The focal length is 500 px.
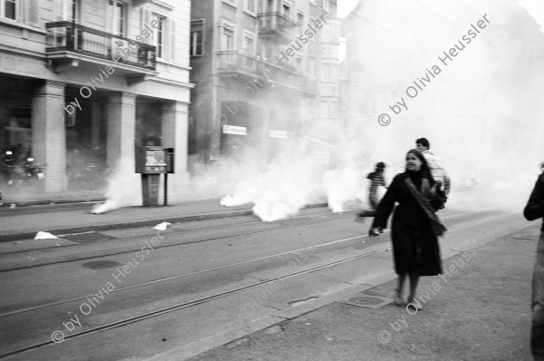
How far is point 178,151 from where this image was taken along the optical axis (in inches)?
904

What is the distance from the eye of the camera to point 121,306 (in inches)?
208

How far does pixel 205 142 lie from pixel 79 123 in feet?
21.3

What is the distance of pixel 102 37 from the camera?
59.8 feet

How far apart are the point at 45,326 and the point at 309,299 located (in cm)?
278

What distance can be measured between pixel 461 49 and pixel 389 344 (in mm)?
11371

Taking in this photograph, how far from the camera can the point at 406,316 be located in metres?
4.93

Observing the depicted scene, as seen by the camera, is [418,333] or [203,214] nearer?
[418,333]

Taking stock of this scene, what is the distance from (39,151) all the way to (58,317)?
43.6 feet

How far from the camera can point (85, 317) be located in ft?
16.0

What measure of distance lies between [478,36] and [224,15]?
43.2 feet

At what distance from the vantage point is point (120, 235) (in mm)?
9938

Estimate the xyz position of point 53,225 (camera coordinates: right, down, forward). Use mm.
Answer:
(-4409, 907, 10055)

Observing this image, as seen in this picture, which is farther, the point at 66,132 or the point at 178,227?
the point at 66,132

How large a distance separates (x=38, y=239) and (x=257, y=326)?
246 inches

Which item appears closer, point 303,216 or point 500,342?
point 500,342

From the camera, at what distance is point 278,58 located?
1878 cm

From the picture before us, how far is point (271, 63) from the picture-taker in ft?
63.6

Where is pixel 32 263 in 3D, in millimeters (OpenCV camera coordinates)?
(-3402, 1177, 7055)

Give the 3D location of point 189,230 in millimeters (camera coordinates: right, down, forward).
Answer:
(-1796, 1089, 10766)

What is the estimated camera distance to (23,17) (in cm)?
1558

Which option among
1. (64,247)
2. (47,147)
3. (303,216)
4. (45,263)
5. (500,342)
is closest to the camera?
(500,342)

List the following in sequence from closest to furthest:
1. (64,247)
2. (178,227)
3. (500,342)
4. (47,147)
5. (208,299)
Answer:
(500,342)
(208,299)
(64,247)
(178,227)
(47,147)
